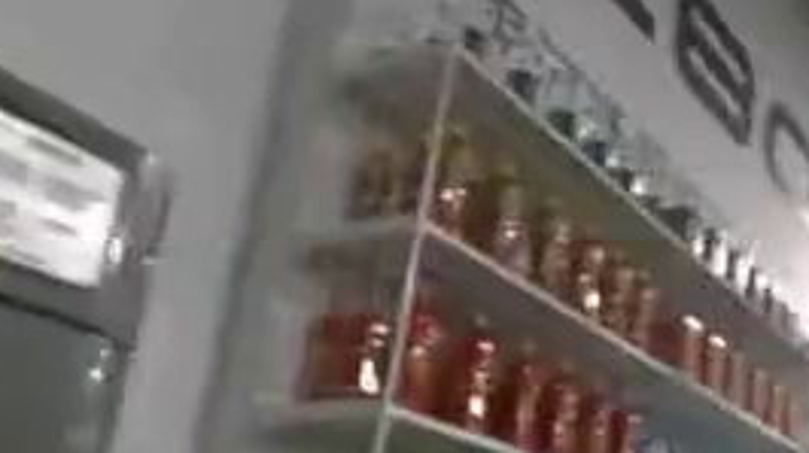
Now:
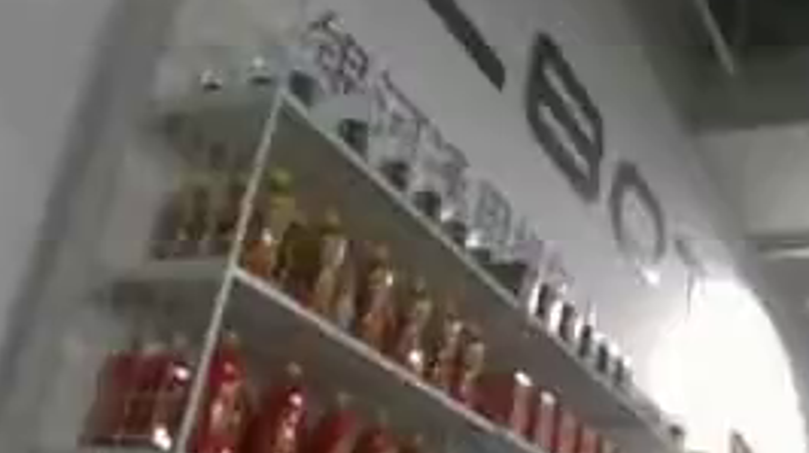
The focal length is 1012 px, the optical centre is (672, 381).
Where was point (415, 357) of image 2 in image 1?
[591, 305]
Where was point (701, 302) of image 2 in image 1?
out of view
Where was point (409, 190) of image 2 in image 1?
[577, 138]
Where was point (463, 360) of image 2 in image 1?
[636, 306]
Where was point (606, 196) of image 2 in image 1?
[759, 138]
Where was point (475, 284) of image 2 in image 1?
[645, 229]
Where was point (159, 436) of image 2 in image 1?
[367, 388]
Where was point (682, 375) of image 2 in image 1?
out of view
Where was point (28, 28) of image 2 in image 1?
[222, 11]
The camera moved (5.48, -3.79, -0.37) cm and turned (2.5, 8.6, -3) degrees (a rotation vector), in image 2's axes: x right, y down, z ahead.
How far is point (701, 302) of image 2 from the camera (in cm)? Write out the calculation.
Match in image 1: out of view, so can't triangulate
Estimated depth: about 500.1 cm
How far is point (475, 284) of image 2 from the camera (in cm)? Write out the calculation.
Match in image 1: (645, 229)
Lens distortion: small
Corrected for the turn = (645, 229) rotated by (-2.5, -8.6, 3) degrees = (499, 267)
Shift in x = 499 - 475 = 24 px
Pixels from centre = 499 - 672 = -173 px
Depth = (focal length * move right - pixels from centre * move ahead) / shift = (1012 * 5.48 - (-173) * (-0.37)) / 24 = (5545.76 - 64.01) / 24 = 5481.75 / 24 = 228.4 cm
